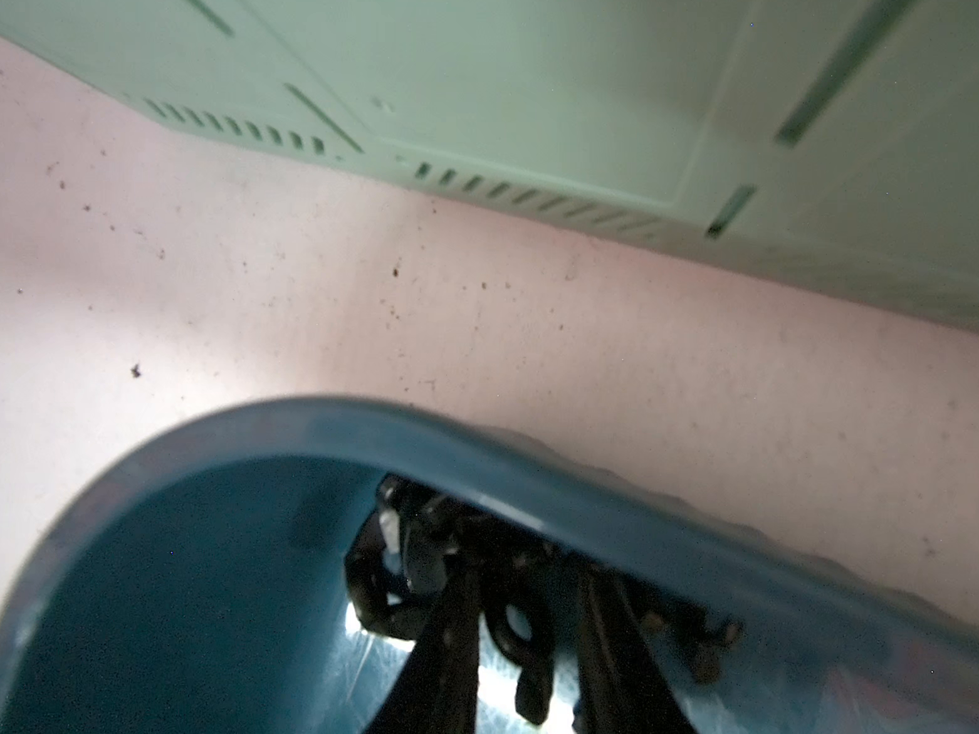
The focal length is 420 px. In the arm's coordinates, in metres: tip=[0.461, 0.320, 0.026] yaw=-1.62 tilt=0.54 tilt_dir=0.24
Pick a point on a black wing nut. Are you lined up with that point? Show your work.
Black wing nut: at (521, 625)
Going straight down, the gripper lands at: (544, 581)
Gap right in the picture ≈ -0.006 m
Gap up in the picture ≈ -0.010 m
Picture right, in the arm's axes = (cos(yaw), sin(yaw)) = (cos(-1.62), sin(-1.62)) = (-0.049, -0.999)
Picture up, in the arm's axes = (-sin(yaw), cos(yaw)) = (0.999, -0.049)
Move = gap right · picture right + gap up · picture up = -0.006 · (-0.049, -0.999) + (-0.010) · (0.999, -0.049) = (-0.010, 0.006) m
Target = tip + move = (0.461, 0.320) + (-0.010, 0.006) = (0.451, 0.326) m
Distance to move = √((-0.010)² + 0.006²) = 0.012 m
Lined up (within 0.02 m)? 0.012 < 0.02, so yes
